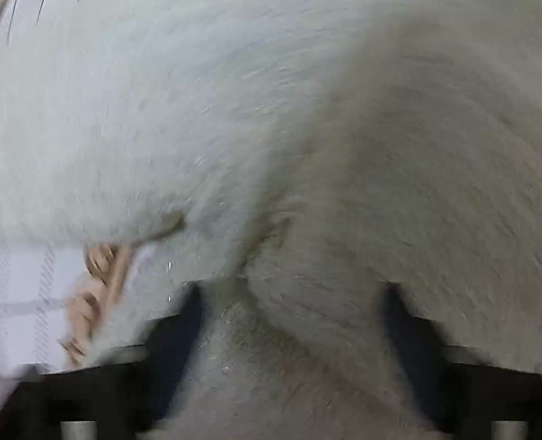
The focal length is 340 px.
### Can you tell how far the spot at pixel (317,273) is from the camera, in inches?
4.9in

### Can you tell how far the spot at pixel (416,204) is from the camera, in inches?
4.5in

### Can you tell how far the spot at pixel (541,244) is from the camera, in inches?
3.9in

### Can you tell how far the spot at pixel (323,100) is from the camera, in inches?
5.0in

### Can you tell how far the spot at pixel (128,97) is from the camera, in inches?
6.2in

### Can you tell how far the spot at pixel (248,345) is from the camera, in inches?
5.2in

